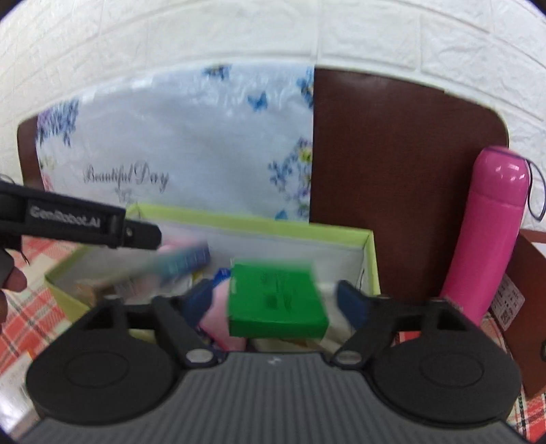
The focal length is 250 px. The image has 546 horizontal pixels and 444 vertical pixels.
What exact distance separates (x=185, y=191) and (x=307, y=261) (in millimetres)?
152

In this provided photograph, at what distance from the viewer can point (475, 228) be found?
0.175 meters

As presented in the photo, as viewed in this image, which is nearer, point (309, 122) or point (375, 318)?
point (375, 318)

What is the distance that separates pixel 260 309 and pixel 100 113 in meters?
0.310

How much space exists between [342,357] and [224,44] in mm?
276

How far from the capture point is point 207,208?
10.64 inches

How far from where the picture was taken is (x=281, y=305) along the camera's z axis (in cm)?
12.1

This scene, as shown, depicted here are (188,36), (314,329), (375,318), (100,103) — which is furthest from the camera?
(100,103)

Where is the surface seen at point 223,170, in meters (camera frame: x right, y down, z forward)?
(-0.050, -0.052, 0.248)

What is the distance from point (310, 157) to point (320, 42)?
117 millimetres

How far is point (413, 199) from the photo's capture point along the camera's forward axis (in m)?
0.218

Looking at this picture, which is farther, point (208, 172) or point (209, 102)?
point (208, 172)

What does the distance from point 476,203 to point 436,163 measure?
53mm

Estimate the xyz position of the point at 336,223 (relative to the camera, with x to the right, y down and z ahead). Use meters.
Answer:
(0.062, 0.001, 0.246)

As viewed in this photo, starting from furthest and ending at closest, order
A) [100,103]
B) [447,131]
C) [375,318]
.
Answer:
[100,103], [447,131], [375,318]

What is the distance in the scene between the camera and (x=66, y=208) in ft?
0.260

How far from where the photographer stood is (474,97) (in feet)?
0.576

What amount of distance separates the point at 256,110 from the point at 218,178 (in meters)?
0.079

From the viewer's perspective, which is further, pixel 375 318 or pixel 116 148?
pixel 116 148

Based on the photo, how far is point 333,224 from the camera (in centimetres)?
24.8

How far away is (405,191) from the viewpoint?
0.217m

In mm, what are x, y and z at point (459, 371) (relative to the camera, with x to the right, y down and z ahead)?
(45, 36, 41)

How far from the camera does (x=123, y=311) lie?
0.075 m
